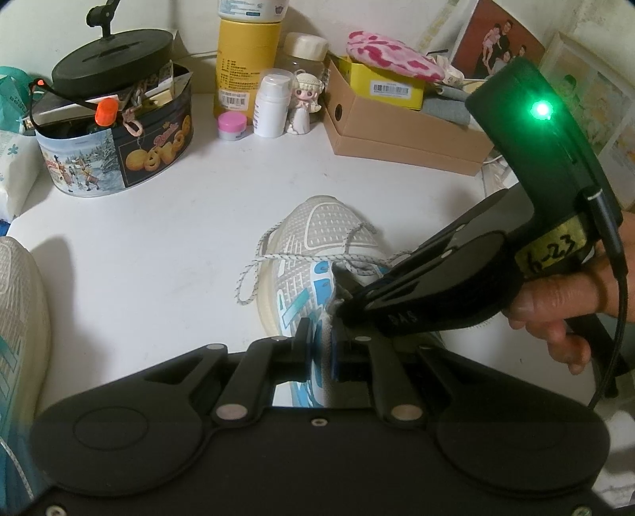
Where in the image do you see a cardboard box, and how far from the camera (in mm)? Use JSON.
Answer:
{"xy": [401, 131], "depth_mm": 385}

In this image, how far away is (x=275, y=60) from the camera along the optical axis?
0.375 m

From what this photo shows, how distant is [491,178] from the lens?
460 mm

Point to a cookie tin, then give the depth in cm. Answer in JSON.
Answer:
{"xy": [118, 155], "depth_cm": 24.7}

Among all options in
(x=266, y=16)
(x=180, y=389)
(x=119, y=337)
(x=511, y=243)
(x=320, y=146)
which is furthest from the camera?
(x=320, y=146)

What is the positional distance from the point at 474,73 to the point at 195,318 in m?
0.627

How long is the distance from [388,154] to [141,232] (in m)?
0.352

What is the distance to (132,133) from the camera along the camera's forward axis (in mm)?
233

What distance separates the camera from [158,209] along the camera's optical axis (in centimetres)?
28.3

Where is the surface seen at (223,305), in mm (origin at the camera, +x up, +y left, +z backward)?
(-42, 83, -245)

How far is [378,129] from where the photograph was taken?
0.380m

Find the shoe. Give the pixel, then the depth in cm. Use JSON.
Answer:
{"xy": [321, 237], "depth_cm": 23.2}

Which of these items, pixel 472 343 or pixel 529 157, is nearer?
pixel 529 157

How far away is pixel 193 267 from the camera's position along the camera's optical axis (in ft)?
0.842

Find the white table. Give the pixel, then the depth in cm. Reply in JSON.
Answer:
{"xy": [158, 222], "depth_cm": 27.5}

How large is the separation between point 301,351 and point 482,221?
11.8 centimetres

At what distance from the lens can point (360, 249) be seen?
0.229 metres

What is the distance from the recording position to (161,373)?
2.89 inches

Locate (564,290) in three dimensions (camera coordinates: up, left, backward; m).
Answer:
(-0.015, -0.111, -0.099)

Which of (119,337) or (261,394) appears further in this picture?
(119,337)

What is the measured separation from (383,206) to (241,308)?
221 millimetres
